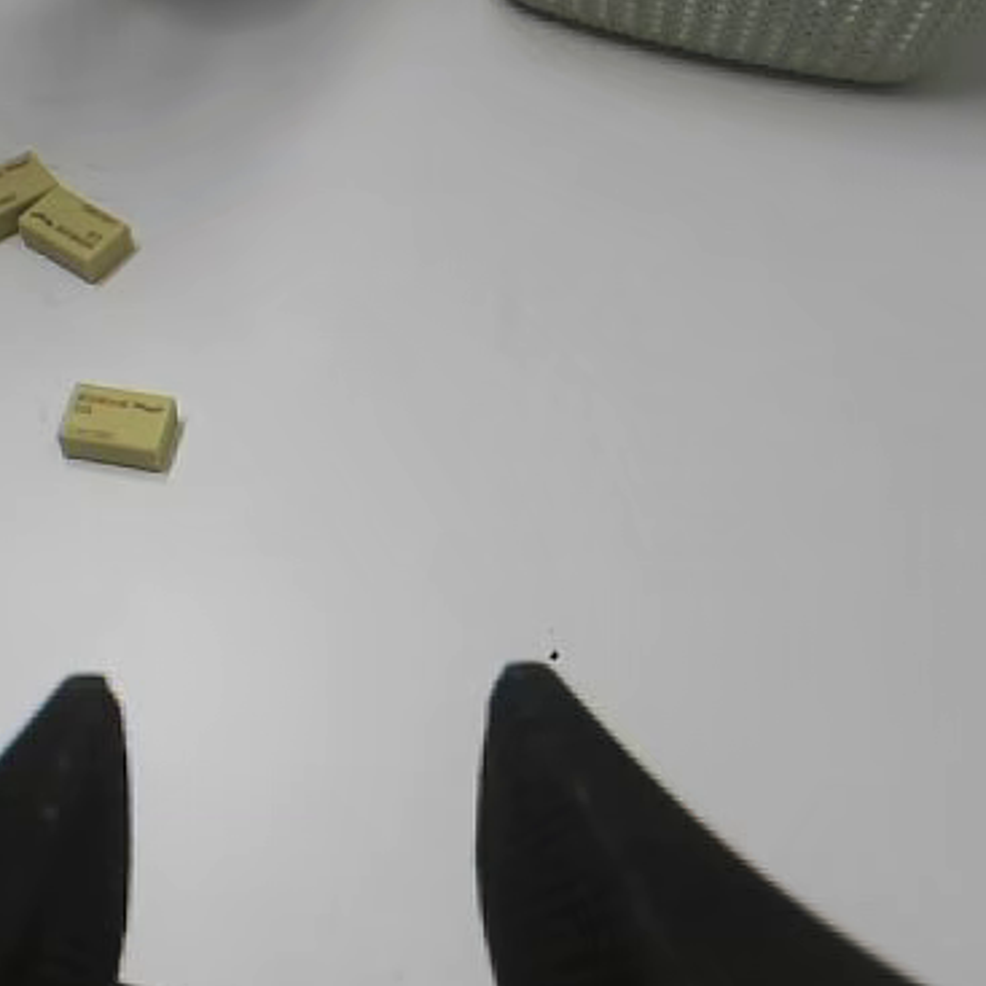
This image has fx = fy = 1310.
Q1. What's the end-to-end length of the eraser at <116, 428> in cm? Number only.
A1. 3.2

Q2. Would the eraser at <116, 428> go between two walls 1cm apart? (Y/N)
A2. N

